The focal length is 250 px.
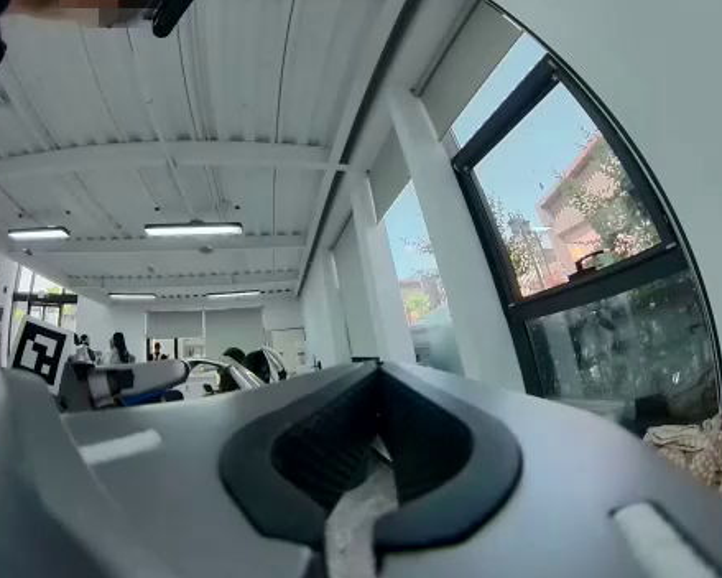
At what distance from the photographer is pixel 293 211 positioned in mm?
3115

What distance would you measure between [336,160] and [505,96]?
155.2 centimetres

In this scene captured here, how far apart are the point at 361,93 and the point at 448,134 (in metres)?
0.712

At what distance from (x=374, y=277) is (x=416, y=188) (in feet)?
2.778

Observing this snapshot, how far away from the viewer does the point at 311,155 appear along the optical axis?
2.064 m

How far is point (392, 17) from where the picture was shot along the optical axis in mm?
875

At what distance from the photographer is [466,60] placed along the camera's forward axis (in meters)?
0.868

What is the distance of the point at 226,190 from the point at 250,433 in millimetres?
3050

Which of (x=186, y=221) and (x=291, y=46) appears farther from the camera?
(x=186, y=221)

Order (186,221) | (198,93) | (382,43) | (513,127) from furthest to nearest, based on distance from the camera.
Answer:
(186,221) > (198,93) > (382,43) > (513,127)

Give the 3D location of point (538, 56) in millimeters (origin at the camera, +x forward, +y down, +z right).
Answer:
(596, -928, 731)

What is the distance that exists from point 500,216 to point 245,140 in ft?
7.030

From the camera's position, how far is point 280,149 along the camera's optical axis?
1992 millimetres

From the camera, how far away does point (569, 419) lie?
0.057m

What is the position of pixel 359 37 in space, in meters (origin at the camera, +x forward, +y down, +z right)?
(1.109, -1.597, -0.046)

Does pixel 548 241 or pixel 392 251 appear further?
pixel 392 251

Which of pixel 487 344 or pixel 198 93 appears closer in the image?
pixel 487 344

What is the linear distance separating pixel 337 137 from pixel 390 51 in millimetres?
799

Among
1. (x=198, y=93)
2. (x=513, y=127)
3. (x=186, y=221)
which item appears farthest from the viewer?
(x=186, y=221)

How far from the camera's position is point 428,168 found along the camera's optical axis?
3.648ft

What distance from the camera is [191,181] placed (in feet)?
7.249

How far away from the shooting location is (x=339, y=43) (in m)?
1.148

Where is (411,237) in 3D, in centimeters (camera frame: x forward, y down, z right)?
(176.3, -36.9, 37.3)
